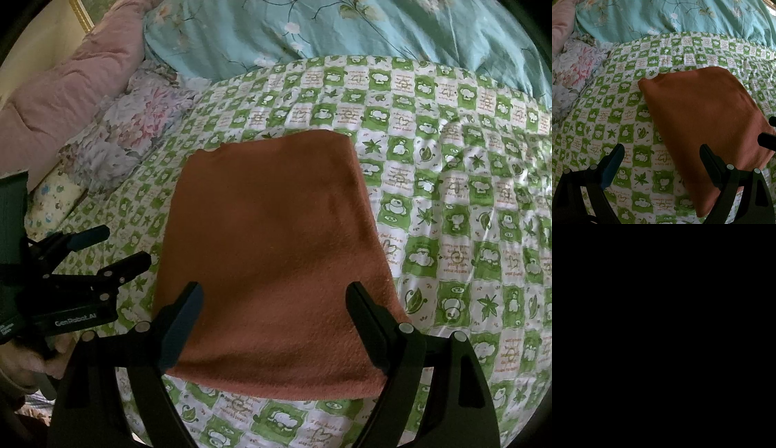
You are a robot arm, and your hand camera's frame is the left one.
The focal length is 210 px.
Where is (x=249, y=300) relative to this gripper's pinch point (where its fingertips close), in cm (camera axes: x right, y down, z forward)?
(-2.0, 2.2, 3.3)

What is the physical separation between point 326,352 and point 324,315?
28mm

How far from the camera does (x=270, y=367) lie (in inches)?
5.41

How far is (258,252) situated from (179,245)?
9.0 cm

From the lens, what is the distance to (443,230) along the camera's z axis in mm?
173

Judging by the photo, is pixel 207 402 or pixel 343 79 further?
pixel 343 79

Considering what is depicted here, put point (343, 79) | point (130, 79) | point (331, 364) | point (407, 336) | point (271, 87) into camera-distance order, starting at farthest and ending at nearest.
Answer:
point (130, 79) → point (271, 87) → point (343, 79) → point (331, 364) → point (407, 336)

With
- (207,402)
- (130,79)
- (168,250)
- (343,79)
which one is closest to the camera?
(207,402)

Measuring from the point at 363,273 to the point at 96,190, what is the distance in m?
0.650

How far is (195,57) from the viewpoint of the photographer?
387 mm

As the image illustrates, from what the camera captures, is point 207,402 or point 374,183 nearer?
point 207,402

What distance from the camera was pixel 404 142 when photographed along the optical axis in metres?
0.232

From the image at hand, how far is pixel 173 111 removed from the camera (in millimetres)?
445

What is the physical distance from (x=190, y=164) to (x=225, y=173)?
77mm

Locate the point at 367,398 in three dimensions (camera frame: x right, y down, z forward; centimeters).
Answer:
(7.7, 14.1, 12.0)

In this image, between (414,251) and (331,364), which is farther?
(414,251)

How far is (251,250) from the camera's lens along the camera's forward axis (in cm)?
18.4

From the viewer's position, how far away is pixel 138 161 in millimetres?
448

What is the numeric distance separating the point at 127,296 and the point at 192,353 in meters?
0.164

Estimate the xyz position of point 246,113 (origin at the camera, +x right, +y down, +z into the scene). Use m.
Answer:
(-0.050, -0.211, 0.353)

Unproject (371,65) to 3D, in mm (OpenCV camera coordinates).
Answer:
(164, -273, 253)

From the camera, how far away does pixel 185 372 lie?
155 mm

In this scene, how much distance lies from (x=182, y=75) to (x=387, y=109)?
0.541 m

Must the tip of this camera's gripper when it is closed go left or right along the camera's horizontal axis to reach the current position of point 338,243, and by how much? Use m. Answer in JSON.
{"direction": "right", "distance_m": 0.051}

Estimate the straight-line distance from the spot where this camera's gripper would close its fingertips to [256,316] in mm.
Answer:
45

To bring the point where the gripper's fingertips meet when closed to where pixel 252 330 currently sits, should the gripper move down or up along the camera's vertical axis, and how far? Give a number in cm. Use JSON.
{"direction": "down", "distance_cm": 4.5}

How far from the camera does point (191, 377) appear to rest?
0.499ft
